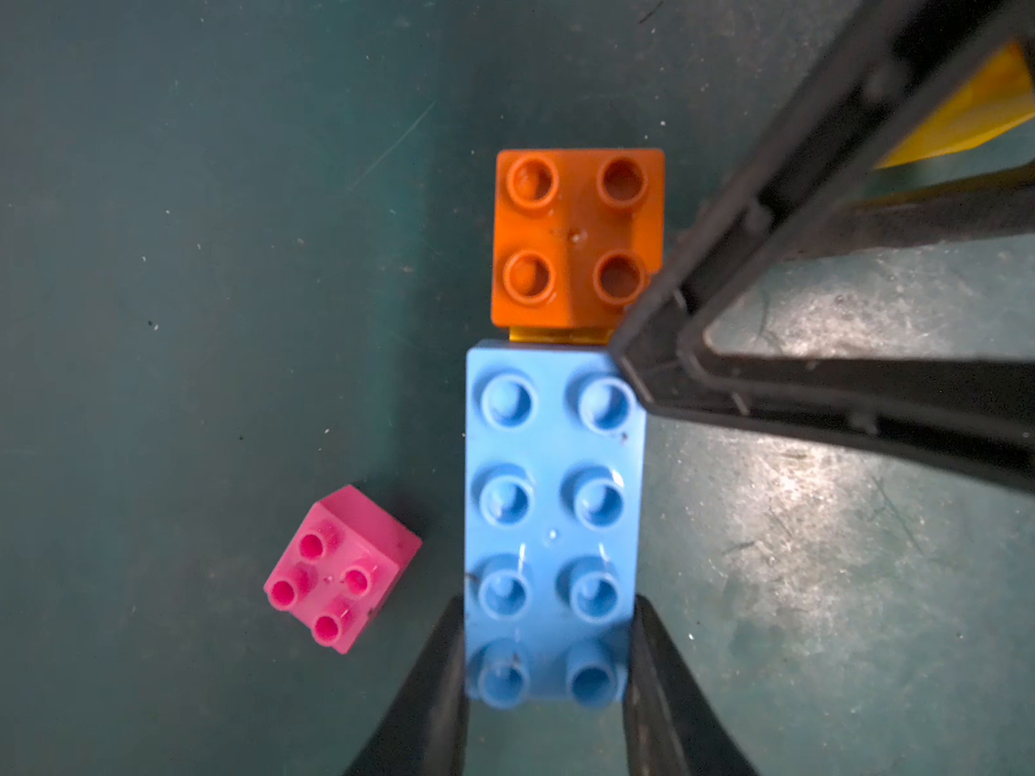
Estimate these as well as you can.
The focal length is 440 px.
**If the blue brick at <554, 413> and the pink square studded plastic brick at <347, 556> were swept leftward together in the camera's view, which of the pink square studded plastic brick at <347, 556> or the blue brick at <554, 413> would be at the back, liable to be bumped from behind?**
The blue brick

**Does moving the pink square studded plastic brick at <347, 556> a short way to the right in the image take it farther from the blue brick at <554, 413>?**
No

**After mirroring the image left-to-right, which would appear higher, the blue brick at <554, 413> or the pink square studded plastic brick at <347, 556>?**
The blue brick

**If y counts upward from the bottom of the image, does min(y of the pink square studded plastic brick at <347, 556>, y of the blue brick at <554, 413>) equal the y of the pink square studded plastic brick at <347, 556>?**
Yes

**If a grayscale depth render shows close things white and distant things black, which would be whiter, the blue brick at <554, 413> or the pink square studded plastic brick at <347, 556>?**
The blue brick

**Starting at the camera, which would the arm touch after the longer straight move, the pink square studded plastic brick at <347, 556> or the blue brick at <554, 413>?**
The pink square studded plastic brick

